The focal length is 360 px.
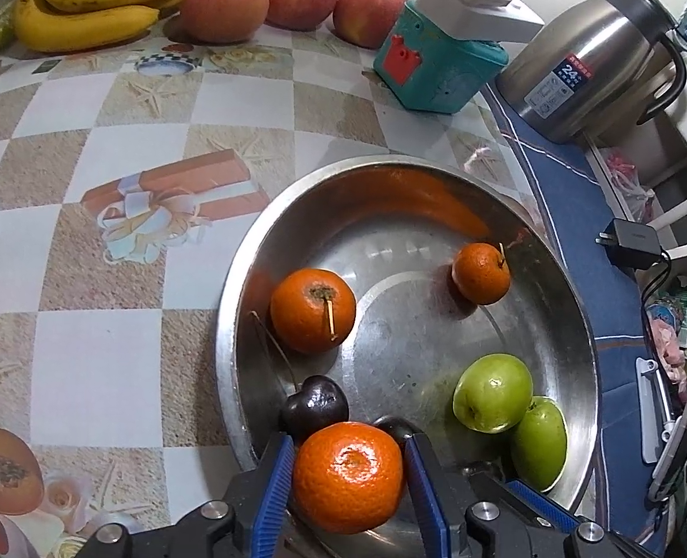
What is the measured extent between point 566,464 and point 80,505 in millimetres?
264

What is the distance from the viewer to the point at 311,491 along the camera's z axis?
9.8 cm

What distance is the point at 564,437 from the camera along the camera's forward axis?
16.1 centimetres

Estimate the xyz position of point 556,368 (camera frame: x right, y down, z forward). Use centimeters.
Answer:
(14.7, 5.5, 21.2)

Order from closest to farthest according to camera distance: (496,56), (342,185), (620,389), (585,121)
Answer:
(342,185)
(496,56)
(620,389)
(585,121)

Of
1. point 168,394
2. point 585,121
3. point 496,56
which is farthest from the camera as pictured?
point 585,121

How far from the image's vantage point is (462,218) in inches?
8.83

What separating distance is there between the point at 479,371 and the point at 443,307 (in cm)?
5.1

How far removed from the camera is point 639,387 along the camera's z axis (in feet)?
0.89

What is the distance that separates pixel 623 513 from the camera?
199 mm

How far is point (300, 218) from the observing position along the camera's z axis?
165 mm

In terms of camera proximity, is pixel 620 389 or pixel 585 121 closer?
pixel 620 389

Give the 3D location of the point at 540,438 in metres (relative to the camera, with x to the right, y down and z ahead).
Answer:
(0.106, 0.080, 0.158)

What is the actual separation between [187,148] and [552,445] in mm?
265

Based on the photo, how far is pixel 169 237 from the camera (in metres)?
0.17

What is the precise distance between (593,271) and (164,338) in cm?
37.0

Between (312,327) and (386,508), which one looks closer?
(386,508)

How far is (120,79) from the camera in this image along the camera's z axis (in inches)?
7.78

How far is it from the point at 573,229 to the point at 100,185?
39.6cm

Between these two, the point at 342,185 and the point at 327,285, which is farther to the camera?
the point at 342,185

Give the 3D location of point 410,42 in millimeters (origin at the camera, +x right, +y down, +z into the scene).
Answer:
(52, -196, 246)

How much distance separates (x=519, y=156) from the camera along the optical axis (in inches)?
13.01

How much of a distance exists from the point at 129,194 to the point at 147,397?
0.11 meters
